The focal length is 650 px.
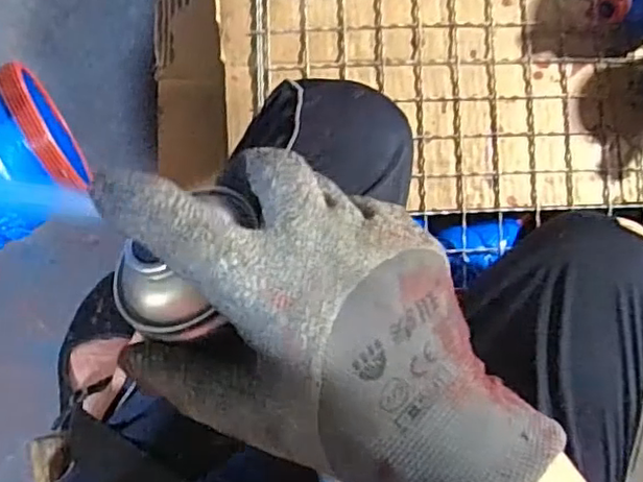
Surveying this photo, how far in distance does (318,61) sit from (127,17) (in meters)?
0.307

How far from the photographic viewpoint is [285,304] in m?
0.198

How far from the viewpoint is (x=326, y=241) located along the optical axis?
211 millimetres

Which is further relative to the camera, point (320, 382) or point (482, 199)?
point (482, 199)

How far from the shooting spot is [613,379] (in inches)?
17.91

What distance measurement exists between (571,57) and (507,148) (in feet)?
0.365

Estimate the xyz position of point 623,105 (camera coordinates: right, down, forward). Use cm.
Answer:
(28.9, -13.0, 65.1)

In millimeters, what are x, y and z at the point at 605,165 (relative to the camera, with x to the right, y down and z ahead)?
(270, -72, 642)

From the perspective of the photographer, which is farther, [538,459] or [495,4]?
[495,4]

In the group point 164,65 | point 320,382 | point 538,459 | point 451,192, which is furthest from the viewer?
point 164,65

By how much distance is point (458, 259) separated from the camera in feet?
2.000

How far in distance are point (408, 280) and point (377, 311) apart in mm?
19

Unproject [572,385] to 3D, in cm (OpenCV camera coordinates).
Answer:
(16.8, 9.8, 44.8)

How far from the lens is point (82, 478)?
1.284 feet

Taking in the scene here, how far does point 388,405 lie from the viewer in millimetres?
209

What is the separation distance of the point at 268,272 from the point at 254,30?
0.451 m

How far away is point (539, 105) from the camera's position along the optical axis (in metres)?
0.635

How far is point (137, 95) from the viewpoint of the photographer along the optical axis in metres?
0.764

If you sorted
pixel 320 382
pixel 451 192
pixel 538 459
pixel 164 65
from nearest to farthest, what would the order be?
pixel 320 382, pixel 538 459, pixel 451 192, pixel 164 65

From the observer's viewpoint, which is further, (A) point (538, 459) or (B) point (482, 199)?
(B) point (482, 199)

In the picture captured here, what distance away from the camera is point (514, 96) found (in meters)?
0.632

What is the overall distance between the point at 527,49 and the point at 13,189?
50.4cm

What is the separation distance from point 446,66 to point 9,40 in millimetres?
505
